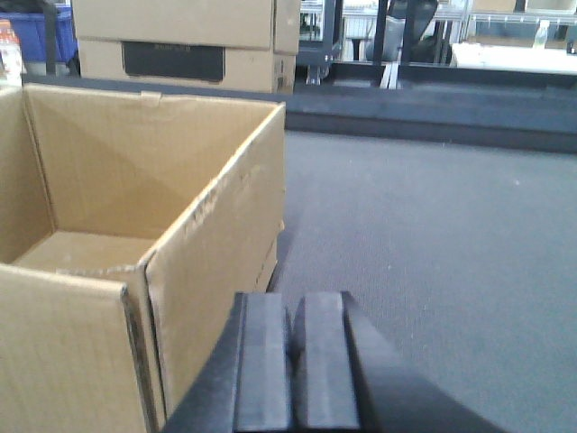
The z-distance from the camera to the spot at pixel (173,121) is 19.9 inches.
Along the camera's viewing axis, the spot at pixel (243,228) is 14.0 inches out.
Given the spot at pixel (122,179) and the spot at pixel (209,254), the farther one from the lens is the spot at pixel (122,179).
The Euclidean distance from the spot at pixel (209,254) to the spot at pixel (487,217) measures 20.3 inches.
Taking depth into account, the spot at pixel (273,359) and the spot at pixel (543,124) are 38.5 inches apart.
The distance from the camera to the spot at pixel (273,359) is 3.3 inches.
The spot at pixel (543,124) is at a depth of 35.3 inches.
